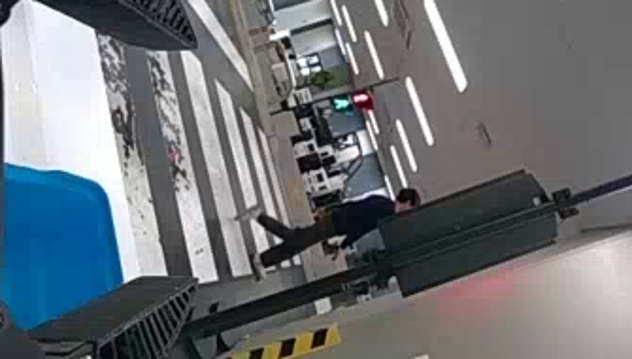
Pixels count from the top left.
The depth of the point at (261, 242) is 4.58 m.
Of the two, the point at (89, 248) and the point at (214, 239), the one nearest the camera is the point at (89, 248).
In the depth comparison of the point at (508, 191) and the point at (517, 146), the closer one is the point at (508, 191).
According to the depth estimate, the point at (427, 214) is 1.75 m from the camera.
